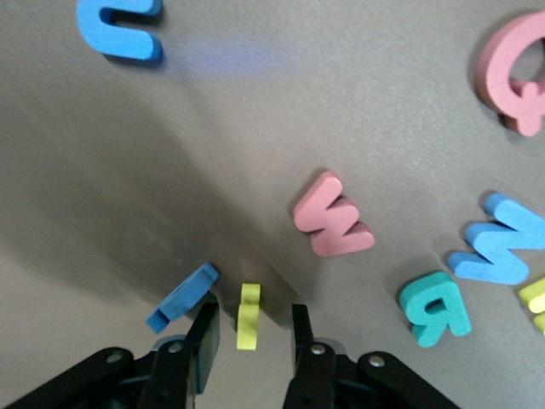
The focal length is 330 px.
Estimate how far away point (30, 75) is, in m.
0.12
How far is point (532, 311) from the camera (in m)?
0.15
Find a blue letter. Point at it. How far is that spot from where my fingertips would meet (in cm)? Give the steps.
Where the fingertips would meet: pixel (254, 332), depth: about 16.4 cm
Blue letter: pixel (181, 296), depth: about 13.9 cm
Ahead = object depth - fingertip depth = 13.9 - 16.4 = -2.5 cm
Right of the fingertips: about -2.9 cm
Down from the fingertips: about -2.5 cm
Total distance = sqrt(ahead^2 + right^2 + down^2) = sqrt((-2.5)^2 + (-2.9)^2 + (-2.5)^2) = 4.6 cm
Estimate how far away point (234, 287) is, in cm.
15.3
